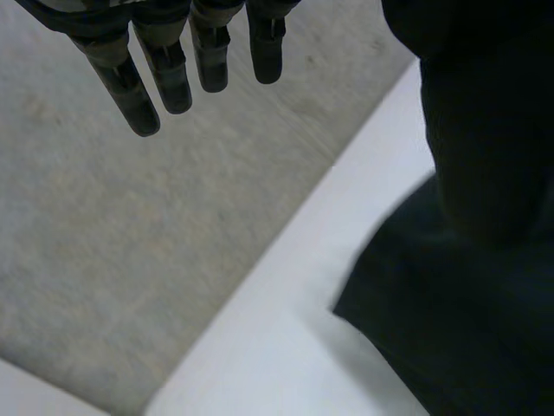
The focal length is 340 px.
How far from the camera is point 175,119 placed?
53.7cm

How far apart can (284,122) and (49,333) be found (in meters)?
0.50

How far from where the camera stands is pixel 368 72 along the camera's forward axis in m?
0.62

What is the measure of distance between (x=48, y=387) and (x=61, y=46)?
1.648ft

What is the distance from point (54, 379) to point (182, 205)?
33.4 cm

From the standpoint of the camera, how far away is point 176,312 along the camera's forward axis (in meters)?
0.57

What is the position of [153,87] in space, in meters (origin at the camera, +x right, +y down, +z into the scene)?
(-0.191, -0.191, 0.521)

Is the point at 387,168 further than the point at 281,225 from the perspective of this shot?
No

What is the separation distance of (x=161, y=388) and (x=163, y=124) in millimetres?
437

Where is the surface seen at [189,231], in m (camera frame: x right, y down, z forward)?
(-0.146, 0.034, 0.559)

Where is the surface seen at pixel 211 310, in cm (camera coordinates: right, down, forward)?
(-11.3, 17.1, 58.2)

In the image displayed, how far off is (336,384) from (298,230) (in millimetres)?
302

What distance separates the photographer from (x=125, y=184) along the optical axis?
0.53m

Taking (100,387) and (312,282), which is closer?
(312,282)

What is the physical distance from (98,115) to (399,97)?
0.48 m

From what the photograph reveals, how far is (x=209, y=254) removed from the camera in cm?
57.2

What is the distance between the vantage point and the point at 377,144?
0.53 metres

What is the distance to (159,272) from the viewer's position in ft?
1.81

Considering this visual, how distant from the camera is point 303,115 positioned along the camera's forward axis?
594mm

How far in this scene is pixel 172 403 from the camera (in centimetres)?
49.2
